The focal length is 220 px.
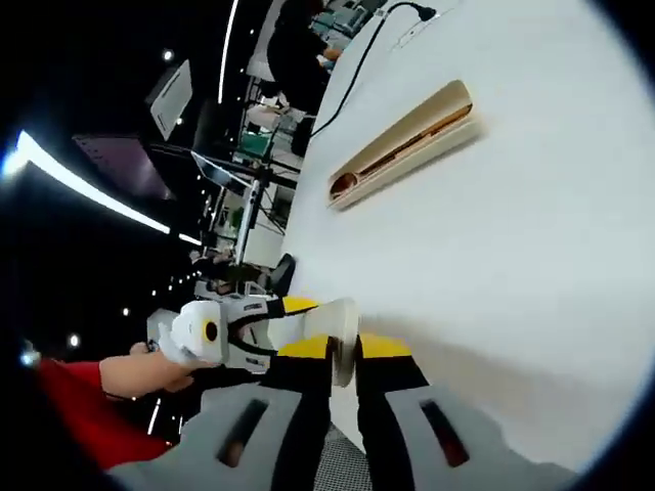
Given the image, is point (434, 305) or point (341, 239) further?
point (341, 239)

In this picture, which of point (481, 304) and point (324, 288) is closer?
point (481, 304)

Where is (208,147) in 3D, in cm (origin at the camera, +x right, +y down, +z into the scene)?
(-118.5, -83.0, 159.0)

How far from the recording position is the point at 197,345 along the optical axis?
6.79 inches

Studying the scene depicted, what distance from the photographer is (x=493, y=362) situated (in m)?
0.09

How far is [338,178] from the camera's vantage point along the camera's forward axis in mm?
298

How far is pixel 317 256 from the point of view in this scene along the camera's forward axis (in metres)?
0.35

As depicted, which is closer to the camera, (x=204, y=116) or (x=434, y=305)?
(x=434, y=305)

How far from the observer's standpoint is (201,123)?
1525 millimetres

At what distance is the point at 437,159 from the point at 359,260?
0.14 meters

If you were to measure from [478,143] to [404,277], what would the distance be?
12.7cm

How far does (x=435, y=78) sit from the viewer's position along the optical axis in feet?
0.60

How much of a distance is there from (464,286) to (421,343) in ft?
0.17

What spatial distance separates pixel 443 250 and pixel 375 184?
116 mm

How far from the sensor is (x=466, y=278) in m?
0.12

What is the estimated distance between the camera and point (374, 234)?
229mm

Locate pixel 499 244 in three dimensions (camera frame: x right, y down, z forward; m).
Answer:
(0.099, 0.004, 0.106)
